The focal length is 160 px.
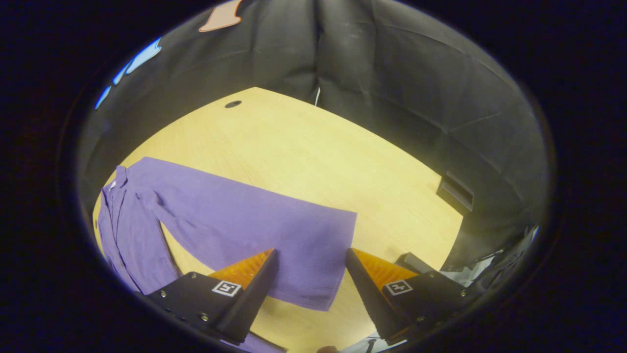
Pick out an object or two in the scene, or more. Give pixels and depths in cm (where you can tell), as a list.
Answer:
- worktop (313,152): 23.7 cm
- purple shirt (147,220)

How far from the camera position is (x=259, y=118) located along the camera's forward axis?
301mm

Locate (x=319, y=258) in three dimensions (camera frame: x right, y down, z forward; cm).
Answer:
(0.5, 8.9, 14.1)

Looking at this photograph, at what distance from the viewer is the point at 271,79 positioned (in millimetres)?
481

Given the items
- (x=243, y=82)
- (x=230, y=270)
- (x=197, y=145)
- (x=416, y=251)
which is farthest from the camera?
(x=243, y=82)

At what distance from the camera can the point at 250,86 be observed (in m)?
0.474

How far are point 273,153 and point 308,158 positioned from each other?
0.182 ft

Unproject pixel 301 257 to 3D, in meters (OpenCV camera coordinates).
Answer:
(-0.014, 0.088, 0.141)

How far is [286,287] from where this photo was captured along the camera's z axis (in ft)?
0.389

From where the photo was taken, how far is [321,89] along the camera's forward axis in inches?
20.78

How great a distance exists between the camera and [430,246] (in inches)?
5.66

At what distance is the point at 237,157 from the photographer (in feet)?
0.740

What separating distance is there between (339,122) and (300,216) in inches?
9.00

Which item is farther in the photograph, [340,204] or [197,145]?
[197,145]

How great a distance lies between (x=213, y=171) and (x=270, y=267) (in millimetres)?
180

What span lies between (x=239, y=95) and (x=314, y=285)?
58.8 cm

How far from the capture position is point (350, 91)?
45.9 cm

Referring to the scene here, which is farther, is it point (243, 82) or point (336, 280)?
point (243, 82)
